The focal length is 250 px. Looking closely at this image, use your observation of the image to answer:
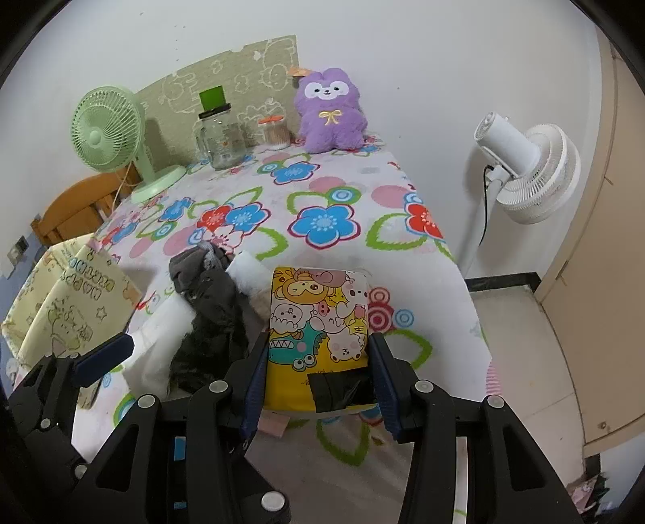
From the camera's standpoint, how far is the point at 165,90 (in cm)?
42.0

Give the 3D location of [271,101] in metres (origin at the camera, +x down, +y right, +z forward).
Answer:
(-0.425, -0.118, 0.487)

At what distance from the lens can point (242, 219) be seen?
309 mm

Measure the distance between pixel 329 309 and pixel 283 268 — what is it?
33 millimetres

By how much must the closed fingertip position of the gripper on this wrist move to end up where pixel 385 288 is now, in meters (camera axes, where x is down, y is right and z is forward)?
(-0.026, 0.053, 0.072)

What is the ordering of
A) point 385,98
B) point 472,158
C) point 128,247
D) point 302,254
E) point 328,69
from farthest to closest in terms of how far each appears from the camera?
point 472,158, point 385,98, point 328,69, point 128,247, point 302,254

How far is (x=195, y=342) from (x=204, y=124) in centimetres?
47.0

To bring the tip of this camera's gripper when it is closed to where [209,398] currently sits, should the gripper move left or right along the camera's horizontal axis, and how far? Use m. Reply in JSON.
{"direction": "left", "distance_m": 0.037}

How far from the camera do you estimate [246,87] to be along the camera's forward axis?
1.490 ft

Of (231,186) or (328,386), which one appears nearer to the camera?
(328,386)

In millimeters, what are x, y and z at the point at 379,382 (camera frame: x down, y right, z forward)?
(42, 23, 91)

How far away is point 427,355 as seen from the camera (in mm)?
155

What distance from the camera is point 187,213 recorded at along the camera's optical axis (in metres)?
0.355

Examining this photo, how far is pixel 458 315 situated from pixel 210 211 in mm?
350

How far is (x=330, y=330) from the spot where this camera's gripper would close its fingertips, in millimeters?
20

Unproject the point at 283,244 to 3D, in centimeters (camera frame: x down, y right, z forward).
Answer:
(-3.3, -3.9, 25.8)

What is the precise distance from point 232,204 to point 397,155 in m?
0.468

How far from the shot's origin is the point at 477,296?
996 millimetres

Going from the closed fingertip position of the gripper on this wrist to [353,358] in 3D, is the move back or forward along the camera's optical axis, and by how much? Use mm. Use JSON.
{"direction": "back", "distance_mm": 22}

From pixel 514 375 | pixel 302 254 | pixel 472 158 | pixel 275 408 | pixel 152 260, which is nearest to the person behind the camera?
pixel 275 408

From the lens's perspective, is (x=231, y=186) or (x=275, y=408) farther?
(x=231, y=186)

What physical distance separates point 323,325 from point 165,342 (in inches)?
5.19

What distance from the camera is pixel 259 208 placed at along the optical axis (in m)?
0.321

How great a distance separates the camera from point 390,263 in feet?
0.722

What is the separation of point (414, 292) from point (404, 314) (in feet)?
0.082

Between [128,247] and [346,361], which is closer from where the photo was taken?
[346,361]

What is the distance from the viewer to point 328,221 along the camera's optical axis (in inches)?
10.90
